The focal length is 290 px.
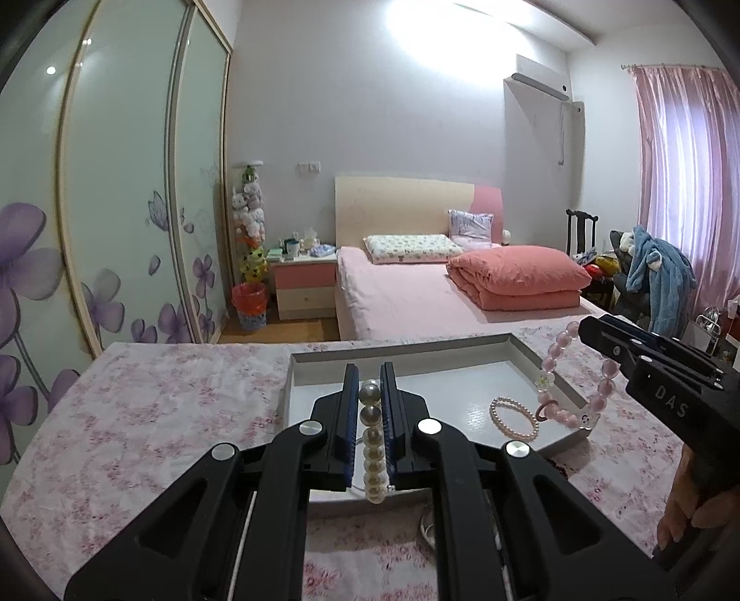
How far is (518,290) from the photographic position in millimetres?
1194

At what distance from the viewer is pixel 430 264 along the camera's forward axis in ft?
6.136

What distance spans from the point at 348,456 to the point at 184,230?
1.673m

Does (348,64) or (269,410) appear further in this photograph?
(348,64)

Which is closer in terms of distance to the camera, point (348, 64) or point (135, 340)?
point (135, 340)

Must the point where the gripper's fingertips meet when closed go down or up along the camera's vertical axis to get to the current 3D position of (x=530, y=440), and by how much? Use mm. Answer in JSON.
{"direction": "down", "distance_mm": 113}

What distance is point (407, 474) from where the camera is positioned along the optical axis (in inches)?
2.52

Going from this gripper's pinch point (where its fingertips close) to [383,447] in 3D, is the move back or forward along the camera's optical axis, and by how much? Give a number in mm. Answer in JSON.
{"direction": "back", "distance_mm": 22}

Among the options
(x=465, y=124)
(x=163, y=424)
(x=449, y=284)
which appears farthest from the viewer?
(x=465, y=124)

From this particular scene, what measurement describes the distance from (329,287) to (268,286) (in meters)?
0.489

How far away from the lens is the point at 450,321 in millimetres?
1179

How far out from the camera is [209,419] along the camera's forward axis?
0.269m

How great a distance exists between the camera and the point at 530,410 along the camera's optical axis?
28.9 centimetres

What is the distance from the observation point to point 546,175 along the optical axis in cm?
232.7

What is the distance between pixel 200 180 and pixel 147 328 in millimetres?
1026

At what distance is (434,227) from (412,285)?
94.0cm

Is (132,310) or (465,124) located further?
(465,124)

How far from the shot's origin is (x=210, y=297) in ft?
5.612

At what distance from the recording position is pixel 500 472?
61 mm

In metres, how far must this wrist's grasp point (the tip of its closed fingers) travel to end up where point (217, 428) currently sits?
0.235

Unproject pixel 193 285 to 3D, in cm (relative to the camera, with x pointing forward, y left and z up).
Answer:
(143.9, 102.6, 8.4)

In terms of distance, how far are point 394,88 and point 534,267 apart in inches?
70.69

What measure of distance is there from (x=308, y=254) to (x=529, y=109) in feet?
8.492

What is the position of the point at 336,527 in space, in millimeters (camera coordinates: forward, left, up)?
(172, 26, -180)

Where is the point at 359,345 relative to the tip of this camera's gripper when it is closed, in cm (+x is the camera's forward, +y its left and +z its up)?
(27.2, 1.3, -2.9)

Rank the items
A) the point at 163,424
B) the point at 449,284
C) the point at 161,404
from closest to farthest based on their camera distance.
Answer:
1. the point at 163,424
2. the point at 161,404
3. the point at 449,284

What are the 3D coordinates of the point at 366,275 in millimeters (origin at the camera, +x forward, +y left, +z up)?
(1663, 17, 143)
